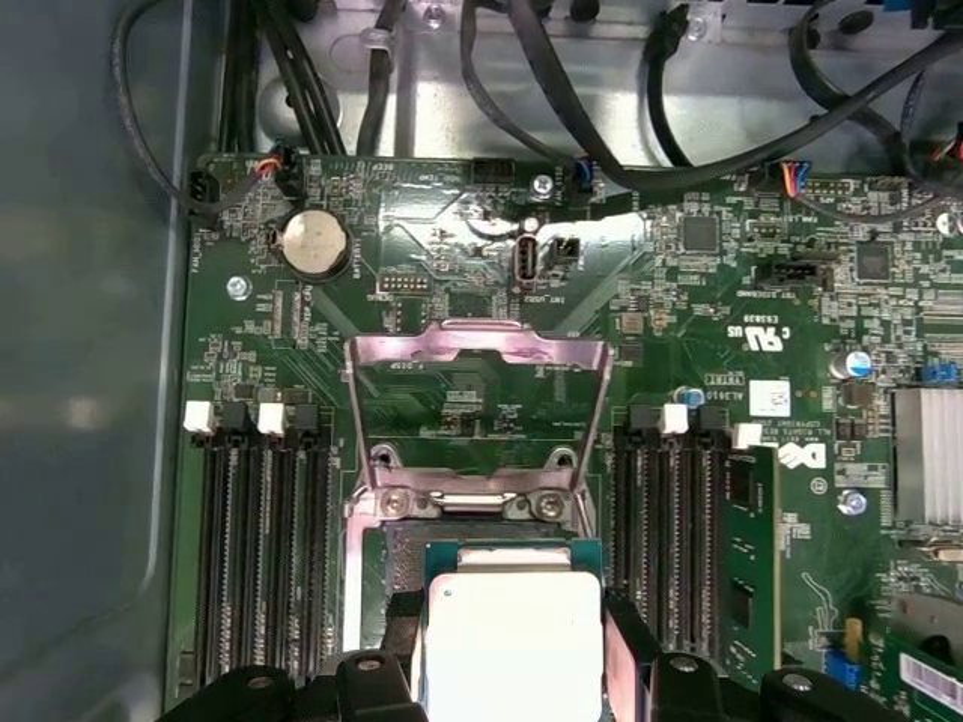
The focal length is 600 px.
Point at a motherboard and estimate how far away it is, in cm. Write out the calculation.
Location: (703, 379)
Edges: (186, 429), (952, 444)
Apparent size = sqrt((952 - 186)^2 + (444 - 429)^2) = 766 px
Real size ≈ 22.7 cm
Depth = focal length * real size / apparent size = 600 * 22.7 / 766 = 17.8 cm
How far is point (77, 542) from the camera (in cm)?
13.8
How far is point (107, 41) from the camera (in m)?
0.146
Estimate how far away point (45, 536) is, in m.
0.127
